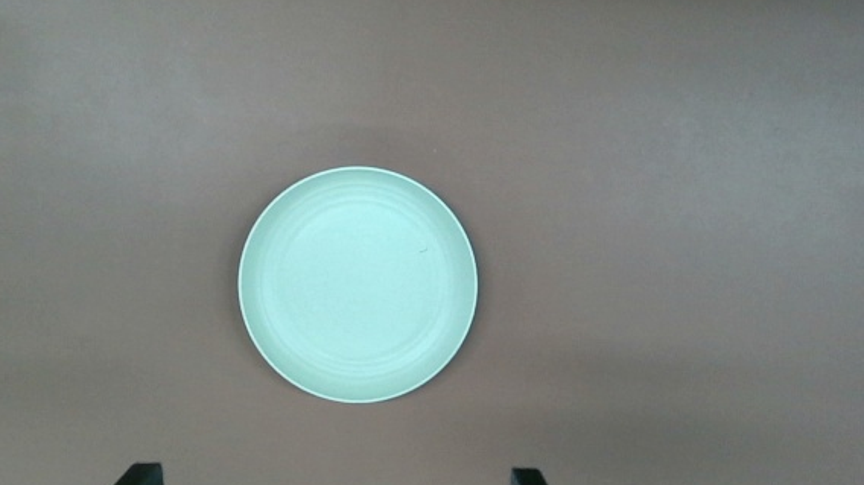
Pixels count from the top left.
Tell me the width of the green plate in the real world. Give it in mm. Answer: 230mm
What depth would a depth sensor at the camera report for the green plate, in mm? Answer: 576mm
